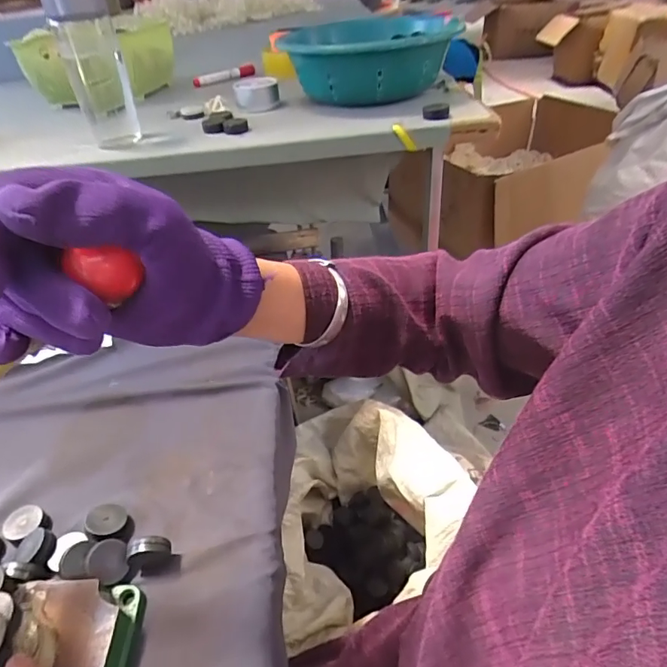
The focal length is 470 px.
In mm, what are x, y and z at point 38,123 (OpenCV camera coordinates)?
(-818, -581, 1300)

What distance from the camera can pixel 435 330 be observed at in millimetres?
353

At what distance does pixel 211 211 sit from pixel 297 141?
0.223 m

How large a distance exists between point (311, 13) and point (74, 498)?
187.4 centimetres

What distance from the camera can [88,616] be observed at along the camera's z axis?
32.1cm

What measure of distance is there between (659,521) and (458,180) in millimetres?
1240

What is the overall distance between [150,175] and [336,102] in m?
0.277

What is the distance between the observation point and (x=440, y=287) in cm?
34.2

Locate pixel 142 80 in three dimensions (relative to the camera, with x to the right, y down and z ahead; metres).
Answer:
(-0.374, -0.494, 0.927)

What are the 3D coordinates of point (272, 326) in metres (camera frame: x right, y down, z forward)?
(-0.038, -0.004, 0.293)

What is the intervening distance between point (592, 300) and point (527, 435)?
83 millimetres

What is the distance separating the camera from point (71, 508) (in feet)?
1.372

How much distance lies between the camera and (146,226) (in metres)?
0.188

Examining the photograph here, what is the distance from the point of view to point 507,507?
271 mm

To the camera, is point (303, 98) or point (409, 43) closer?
point (409, 43)

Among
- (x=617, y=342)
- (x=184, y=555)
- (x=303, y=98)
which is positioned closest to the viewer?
(x=617, y=342)

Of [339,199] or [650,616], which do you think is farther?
[339,199]

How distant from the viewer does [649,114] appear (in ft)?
2.663

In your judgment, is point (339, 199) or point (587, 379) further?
point (339, 199)

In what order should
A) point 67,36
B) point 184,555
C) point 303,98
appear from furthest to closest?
point 303,98, point 67,36, point 184,555

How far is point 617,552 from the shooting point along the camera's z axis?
0.194 m

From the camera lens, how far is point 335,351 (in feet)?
1.062

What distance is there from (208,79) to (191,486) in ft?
2.593
